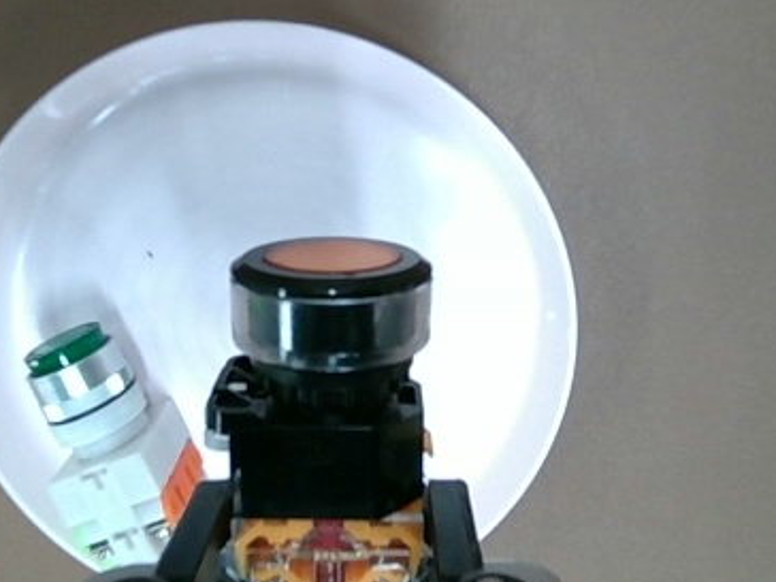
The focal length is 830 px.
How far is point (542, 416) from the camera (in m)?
0.254
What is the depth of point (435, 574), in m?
0.129
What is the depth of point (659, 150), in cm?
25.0
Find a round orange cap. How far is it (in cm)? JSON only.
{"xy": [331, 263], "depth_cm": 14.5}
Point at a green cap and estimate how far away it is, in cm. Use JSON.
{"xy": [67, 348], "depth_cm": 23.3}
